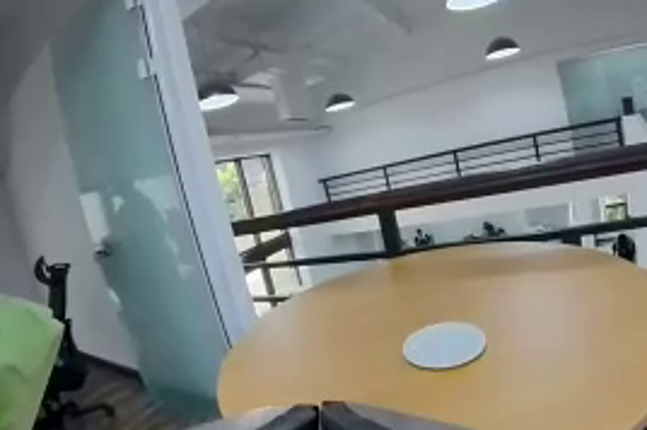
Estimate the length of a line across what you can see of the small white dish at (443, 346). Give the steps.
Real size ≈ 15.3 cm
Opposite edges: (403, 352), (485, 340)
Apparent size = √((485 - 403)² + (352 - 340)²) = 83 px
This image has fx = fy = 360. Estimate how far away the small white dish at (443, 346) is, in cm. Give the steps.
Distance from the camera = focal length · real size / apparent size = 360 · 15.3 / 83 = 66.4 cm
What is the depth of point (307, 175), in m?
7.401
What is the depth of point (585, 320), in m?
0.584
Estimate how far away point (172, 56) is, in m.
1.465
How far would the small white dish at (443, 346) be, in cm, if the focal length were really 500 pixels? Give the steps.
Distance from the camera = focal length · real size / apparent size = 500 · 15.3 / 83 = 92.2 cm
